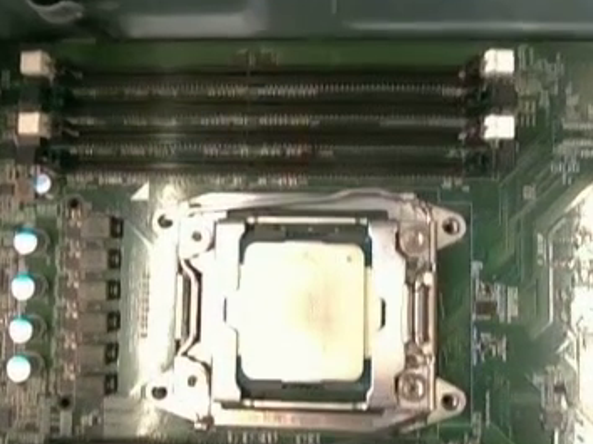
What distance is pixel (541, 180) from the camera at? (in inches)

8 in

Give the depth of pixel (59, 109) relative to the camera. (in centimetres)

22 cm

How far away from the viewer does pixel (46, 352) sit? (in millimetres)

222 mm

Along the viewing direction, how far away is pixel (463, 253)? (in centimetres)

22 cm

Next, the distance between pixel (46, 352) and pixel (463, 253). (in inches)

6 in

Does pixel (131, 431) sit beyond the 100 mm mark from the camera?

yes

